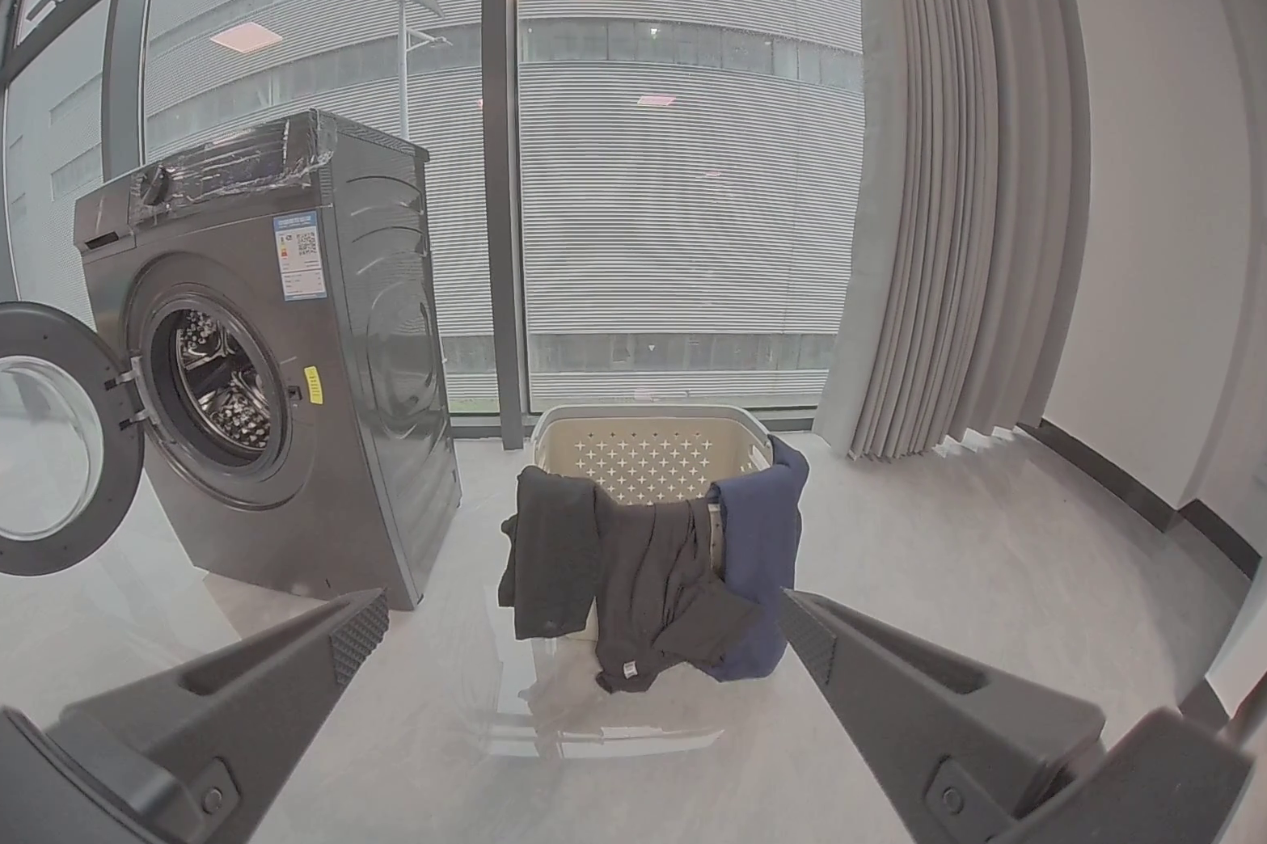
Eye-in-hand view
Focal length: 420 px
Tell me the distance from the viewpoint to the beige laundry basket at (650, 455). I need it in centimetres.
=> That's 78.5 cm.
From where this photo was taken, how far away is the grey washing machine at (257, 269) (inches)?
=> Roughly 18.4 in from the viewpoint.
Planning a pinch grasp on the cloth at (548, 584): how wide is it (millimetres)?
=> Close to 121 mm.
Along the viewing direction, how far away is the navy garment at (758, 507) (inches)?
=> 19.8 in.
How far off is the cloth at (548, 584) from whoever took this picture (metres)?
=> It's about 0.538 m away.
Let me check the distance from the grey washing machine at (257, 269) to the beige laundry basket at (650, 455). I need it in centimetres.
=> About 71.0 cm, straight-line.
